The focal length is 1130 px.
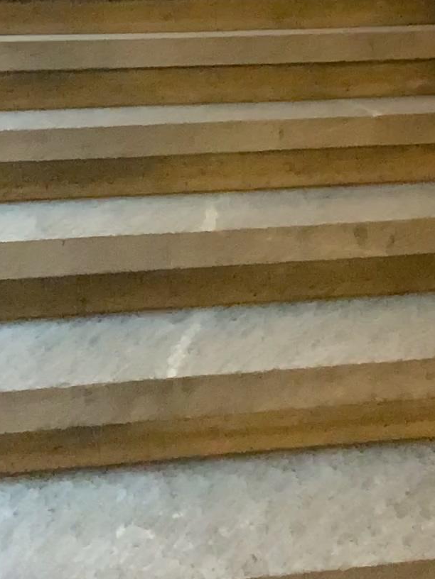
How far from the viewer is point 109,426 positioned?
67.9 inches

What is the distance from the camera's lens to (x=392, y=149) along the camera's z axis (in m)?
2.40

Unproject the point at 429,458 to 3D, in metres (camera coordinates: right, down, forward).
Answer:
(0.33, 0.26, 1.78)

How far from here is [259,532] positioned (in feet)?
5.05

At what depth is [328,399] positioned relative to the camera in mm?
1759

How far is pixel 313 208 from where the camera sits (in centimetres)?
216

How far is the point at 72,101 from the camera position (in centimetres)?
248

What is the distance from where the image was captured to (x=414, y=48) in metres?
2.63

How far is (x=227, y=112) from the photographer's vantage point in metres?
2.47

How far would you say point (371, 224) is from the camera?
6.86ft

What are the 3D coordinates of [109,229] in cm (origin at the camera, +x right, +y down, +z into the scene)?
(-19, -11, 202)
